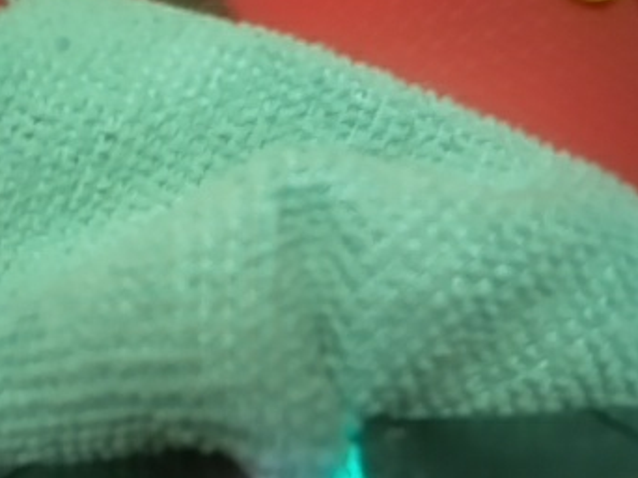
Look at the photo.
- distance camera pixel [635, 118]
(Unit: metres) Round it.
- I'd estimate 0.28 metres.
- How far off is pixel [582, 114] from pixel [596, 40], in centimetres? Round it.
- The distance is about 4 centimetres.
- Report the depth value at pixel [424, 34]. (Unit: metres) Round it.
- Pixel [424, 34] sits about 0.28 metres away.
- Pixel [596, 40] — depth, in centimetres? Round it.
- Somewhere near 28 centimetres.
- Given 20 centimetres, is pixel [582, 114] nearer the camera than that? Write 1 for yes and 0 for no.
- 0
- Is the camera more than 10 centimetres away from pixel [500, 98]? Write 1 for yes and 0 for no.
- 1
